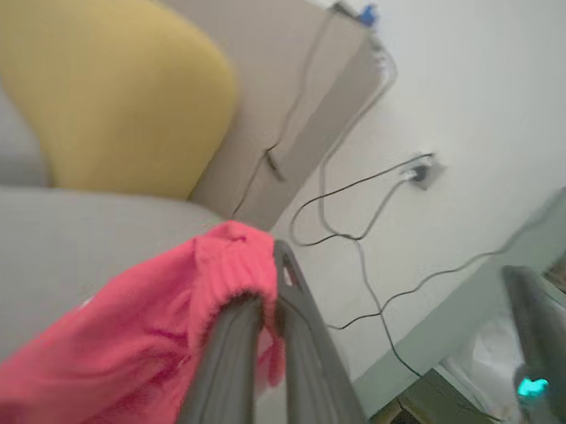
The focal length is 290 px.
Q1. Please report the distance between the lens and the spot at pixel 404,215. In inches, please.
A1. 32.4

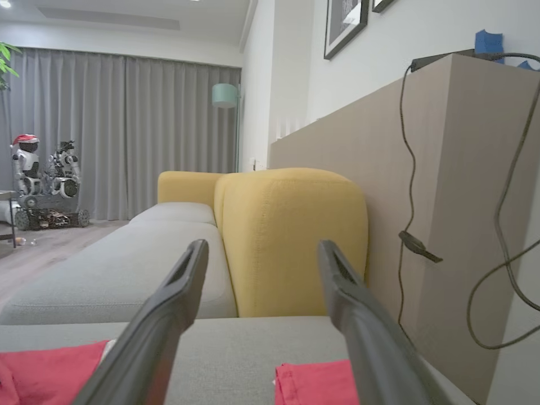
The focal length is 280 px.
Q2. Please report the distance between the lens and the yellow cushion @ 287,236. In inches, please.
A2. 25.3

